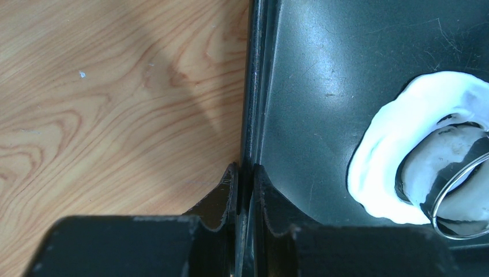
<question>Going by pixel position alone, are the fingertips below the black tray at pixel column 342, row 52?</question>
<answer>yes</answer>
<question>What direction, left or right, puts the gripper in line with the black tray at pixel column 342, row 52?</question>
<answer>right</answer>
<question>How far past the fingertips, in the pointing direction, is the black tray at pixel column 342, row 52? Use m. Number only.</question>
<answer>0.038</answer>
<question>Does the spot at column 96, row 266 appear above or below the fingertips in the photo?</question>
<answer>below</answer>
